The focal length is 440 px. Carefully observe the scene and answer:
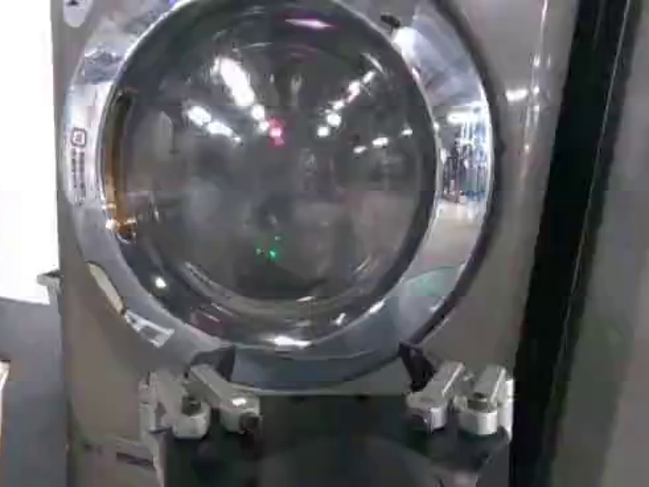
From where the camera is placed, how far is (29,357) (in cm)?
110.6

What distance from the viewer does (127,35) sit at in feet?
1.833

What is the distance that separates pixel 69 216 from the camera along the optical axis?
0.622 m

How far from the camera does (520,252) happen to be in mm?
592

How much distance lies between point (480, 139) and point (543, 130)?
8.8 cm

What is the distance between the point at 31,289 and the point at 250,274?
1.318 metres

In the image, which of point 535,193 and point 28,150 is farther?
point 28,150

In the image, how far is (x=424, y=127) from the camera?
55.2 cm

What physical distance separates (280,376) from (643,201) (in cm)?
49.9

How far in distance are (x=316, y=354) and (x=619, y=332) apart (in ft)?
1.284

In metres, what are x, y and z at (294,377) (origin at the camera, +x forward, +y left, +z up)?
(0.566, 0.040, -0.175)

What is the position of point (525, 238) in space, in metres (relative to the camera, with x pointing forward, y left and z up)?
(0.590, -0.264, 0.006)

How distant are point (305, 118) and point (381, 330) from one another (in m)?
0.294

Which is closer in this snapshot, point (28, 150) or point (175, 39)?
point (175, 39)

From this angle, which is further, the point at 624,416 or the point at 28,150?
the point at 28,150

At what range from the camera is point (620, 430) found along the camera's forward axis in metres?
0.586

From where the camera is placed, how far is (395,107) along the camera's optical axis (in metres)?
0.566

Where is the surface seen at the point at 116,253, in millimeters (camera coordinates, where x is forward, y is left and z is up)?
(576, 281, -13)

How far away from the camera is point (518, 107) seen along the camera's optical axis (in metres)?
0.542

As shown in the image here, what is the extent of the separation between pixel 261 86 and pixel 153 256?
0.909ft

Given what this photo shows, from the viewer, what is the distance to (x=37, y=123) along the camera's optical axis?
4.834ft
